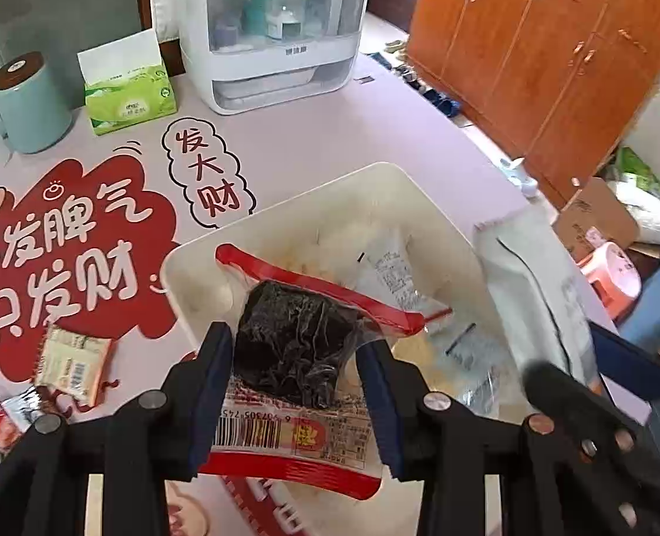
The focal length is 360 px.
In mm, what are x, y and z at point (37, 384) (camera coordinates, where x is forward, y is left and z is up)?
(247, 273, -120)

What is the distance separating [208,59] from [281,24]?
10.9 centimetres

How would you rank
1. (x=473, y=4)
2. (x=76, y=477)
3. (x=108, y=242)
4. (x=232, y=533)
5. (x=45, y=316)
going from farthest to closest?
(x=473, y=4) > (x=108, y=242) > (x=45, y=316) > (x=232, y=533) > (x=76, y=477)

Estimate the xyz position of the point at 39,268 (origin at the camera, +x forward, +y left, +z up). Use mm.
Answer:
(311, 326, -7)

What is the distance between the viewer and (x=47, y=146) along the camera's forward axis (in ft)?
1.294

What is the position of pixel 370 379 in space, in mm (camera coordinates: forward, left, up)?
(99, -12, -32)

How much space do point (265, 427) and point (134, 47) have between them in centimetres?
53.2

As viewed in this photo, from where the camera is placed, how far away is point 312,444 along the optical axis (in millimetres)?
109

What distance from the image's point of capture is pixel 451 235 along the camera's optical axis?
32.1 centimetres

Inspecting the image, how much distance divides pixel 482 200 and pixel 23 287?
594mm

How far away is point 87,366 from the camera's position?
0.266 metres

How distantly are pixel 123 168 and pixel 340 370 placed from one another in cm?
42.4

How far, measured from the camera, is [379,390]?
9.0cm

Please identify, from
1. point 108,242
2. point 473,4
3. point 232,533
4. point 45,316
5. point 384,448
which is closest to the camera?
point 384,448

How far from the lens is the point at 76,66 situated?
16.44 inches

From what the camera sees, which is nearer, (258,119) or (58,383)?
(58,383)

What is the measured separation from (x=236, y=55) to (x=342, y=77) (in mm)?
204

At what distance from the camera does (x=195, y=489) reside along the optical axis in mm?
247

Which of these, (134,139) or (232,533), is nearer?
(232,533)

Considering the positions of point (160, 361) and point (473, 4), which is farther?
point (473, 4)

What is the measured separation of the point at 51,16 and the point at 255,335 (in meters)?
0.600

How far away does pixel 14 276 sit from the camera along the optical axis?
29.7cm

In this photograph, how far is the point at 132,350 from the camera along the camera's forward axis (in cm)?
29.6
